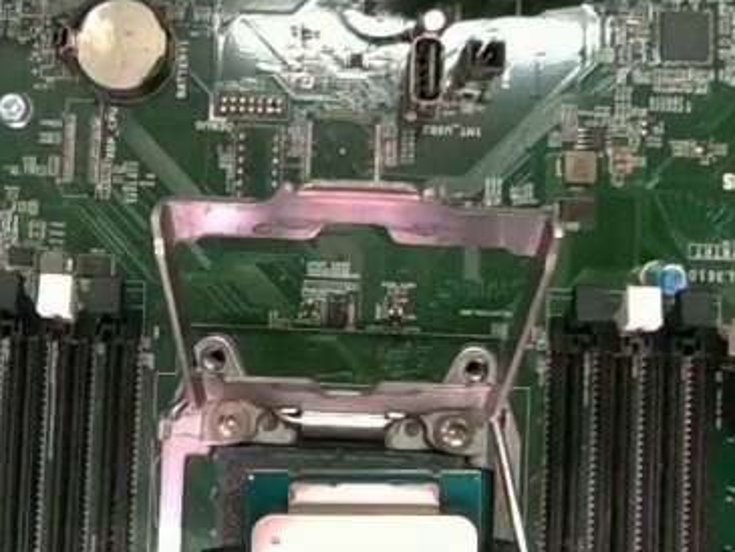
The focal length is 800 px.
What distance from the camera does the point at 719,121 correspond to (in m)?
0.177

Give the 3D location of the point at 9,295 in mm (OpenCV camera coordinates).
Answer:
(-70, 4, 151)

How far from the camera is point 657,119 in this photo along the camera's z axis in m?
0.177

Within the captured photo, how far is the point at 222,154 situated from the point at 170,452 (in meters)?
0.065

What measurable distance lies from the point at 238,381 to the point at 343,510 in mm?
36

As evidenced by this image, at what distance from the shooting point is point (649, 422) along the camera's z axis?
0.172m

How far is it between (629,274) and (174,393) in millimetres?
101

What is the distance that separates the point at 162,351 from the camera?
0.558 feet

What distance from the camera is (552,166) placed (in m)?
0.176

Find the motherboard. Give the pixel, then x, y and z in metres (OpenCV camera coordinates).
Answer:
[643, 117], at (0.060, -0.035, 0.177)

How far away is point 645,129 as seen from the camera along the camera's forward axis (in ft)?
0.579

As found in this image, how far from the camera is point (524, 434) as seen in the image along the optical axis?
0.173 metres

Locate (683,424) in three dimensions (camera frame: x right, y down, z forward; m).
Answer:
(0.066, 0.031, 0.172)

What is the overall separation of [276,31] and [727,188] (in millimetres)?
104

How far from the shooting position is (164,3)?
0.564 feet
